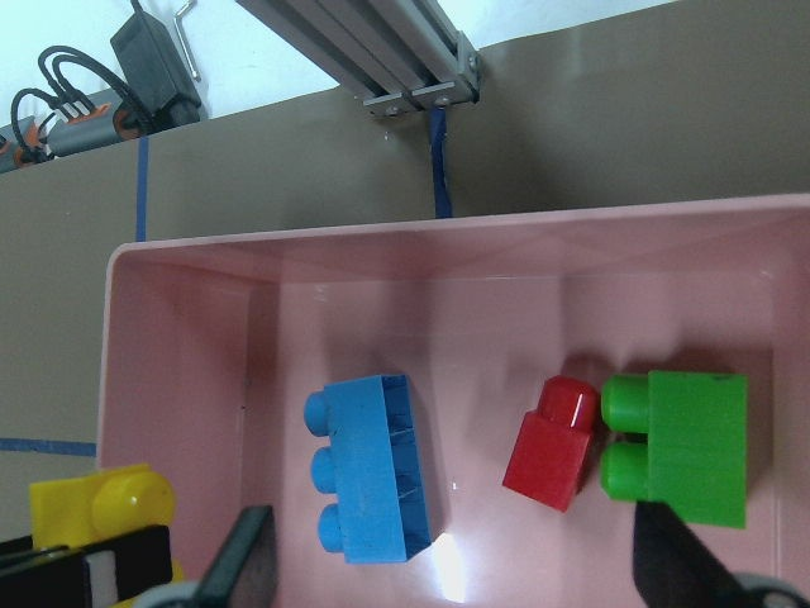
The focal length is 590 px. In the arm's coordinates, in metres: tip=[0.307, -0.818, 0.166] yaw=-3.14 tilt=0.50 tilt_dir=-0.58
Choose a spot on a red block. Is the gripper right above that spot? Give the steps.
Red block: at (544, 471)
Going straight down, the gripper lands at: (550, 466)
Gap right in the image ≈ -0.002 m
Gap up in the image ≈ -0.003 m
Image right, in the arm's axes = (cos(yaw), sin(yaw)) = (cos(-3.14), sin(-3.14)) = (-1.000, -0.002)
Image up, in the arm's axes = (-sin(yaw), cos(yaw)) = (0.002, -1.000)
Move = gap right × image right + gap up × image up = -0.002 × (-1.000, -0.002) + (-0.003) × (0.002, -1.000) = (0.002, 0.003) m
Goal = tip + move = (0.307, -0.818) + (0.002, 0.003) = (0.309, -0.815) m
Length of the move = √(0.002² + 0.003²) = 0.004 m
Lined up (within 0.02 m)? 0.004 < 0.02, so yes
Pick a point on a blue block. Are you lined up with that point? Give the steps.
Blue block: at (375, 525)
Going straight down, the gripper lands at: (550, 466)
Gap right in the image ≈ -0.089 m
Gap up in the image ≈ -0.032 m
Image right, in the arm's axes = (cos(yaw), sin(yaw)) = (cos(-3.14), sin(-3.14)) = (-1.000, -0.002)
Image up, in the arm's axes = (-sin(yaw), cos(yaw)) = (0.002, -1.000)
Move = gap right × image right + gap up × image up = -0.089 × (-1.000, -0.002) + (-0.032) × (0.002, -1.000) = (0.089, 0.032) m
Goal = tip + move = (0.307, -0.818) + (0.089, 0.032) = (0.396, -0.786) m
Length of the move = √(0.089² + 0.032²) = 0.095 m
Lined up (within 0.02 m)? 0.095 ≥ 0.02, so no
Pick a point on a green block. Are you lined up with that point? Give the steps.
Green block: at (690, 414)
Going straight down, the gripper lands at: (550, 466)
Gap right in the image ≈ 0.062 m
Gap up in the image ≈ 0.023 m
Image right, in the arm's axes = (cos(yaw), sin(yaw)) = (cos(-3.14), sin(-3.14)) = (-1.000, -0.002)
Image up, in the arm's axes = (-sin(yaw), cos(yaw)) = (0.002, -1.000)
Move = gap right × image right + gap up × image up = 0.062 × (-1.000, -0.002) + 0.023 × (0.002, -1.000) = (-0.062, -0.023) m
Goal = tip + move = (0.307, -0.818) + (-0.062, -0.023) = (0.245, -0.841) m
Length of the move = √((-0.062)² + (-0.023)²) = 0.066 m
Lined up (within 0.02 m)? 0.066 ≥ 0.02, so no
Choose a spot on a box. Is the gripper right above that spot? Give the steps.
Box: at (225, 328)
Going straight down, the gripper lands at: (550, 466)
Gap right in the image ≈ -0.197 m
Gap up in the image ≈ 0.078 m
Image right, in the arm's axes = (cos(yaw), sin(yaw)) = (cos(-3.14), sin(-3.14)) = (-1.000, -0.002)
Image up, in the arm's axes = (-sin(yaw), cos(yaw)) = (0.002, -1.000)
Move = gap right × image right + gap up × image up = -0.197 × (-1.000, -0.002) + 0.078 × (0.002, -1.000) = (0.197, -0.078) m
Goal = tip + move = (0.307, -0.818) + (0.197, -0.078) = (0.504, -0.896) m
Length of the move = √(0.197² + (-0.078)²) = 0.212 m
Lined up (within 0.02 m)? 0.212 ≥ 0.02, so no
